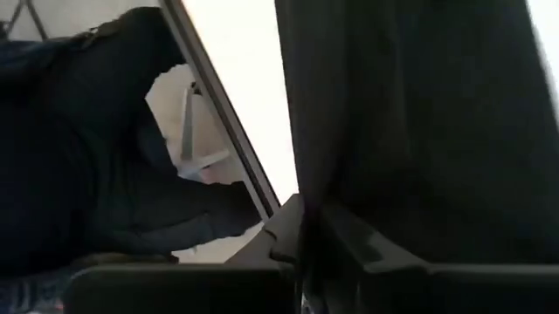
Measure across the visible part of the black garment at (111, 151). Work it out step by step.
Physical size ≈ 46.4 cm
Opposite edges: (65, 55), (160, 252)
Size in pixels = sqrt((160 - 65)^2 + (252 - 55)^2) = 219 px
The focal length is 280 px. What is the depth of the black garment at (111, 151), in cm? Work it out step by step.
Depth = focal length * physical size / size in pixels = 280 * 46.4 / 219 = 59.3 cm
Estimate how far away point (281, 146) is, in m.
0.20
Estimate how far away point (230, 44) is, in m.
0.21
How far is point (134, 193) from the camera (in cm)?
60.1
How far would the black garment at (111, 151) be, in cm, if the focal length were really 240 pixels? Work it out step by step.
Depth = focal length * physical size / size in pixels = 240 * 46.4 / 219 = 50.8 cm
